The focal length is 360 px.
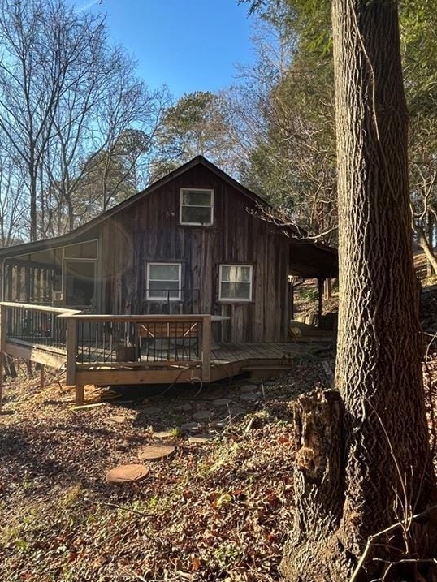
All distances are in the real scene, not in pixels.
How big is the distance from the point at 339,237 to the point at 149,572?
9.50ft

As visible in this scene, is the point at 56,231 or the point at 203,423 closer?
the point at 203,423

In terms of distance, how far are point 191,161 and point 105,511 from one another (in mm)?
8827

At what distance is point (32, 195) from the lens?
21.2m

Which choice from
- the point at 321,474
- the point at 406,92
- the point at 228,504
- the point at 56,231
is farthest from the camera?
the point at 56,231

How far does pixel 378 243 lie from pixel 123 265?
8435 millimetres

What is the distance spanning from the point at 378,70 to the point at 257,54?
17714mm

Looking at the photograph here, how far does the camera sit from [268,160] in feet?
57.2

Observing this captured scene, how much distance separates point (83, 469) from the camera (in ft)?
15.8

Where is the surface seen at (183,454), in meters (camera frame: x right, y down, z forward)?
(-0.47, 2.20, 4.92)

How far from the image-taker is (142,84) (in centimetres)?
2312

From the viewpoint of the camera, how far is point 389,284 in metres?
2.35

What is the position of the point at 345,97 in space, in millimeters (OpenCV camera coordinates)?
(885, -1347, 2514)

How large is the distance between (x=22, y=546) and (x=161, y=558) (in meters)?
1.60

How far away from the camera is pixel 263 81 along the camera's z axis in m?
17.3

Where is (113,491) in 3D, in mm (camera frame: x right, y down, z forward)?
(-1212, 2309, 4195)

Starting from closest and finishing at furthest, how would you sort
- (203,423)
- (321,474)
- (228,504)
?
1. (321,474)
2. (228,504)
3. (203,423)

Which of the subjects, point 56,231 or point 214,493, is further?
point 56,231

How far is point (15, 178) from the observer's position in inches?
930

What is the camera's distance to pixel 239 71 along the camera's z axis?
17527 millimetres

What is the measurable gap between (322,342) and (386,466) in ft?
26.1

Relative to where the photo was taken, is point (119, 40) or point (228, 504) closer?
point (228, 504)

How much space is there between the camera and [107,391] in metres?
7.84
